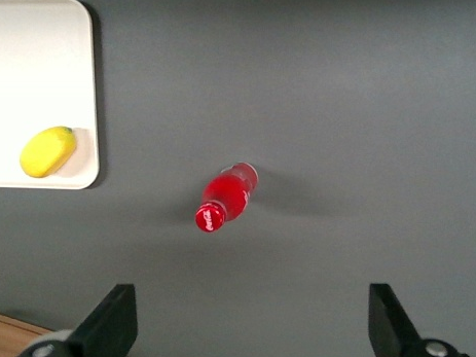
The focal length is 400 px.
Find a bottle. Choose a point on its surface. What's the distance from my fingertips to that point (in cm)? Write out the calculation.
Where the fingertips would meet: pixel (248, 291), depth ≈ 15.5 cm
Bottle: pixel (225, 194), depth ≈ 43.4 cm
Forward = object depth - fingertip depth = 43.4 - 15.5 = 27.9 cm
Right of the fingertips ≈ -4.2 cm
Down from the fingertips ≈ -1.0 cm
Total distance = sqrt(forward^2 + right^2 + down^2) = sqrt(27.9^2 + (-4.2)^2 + (-1.0)^2) = 28.2 cm
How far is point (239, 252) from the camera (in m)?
0.575
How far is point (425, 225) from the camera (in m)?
0.558
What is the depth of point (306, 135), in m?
0.548
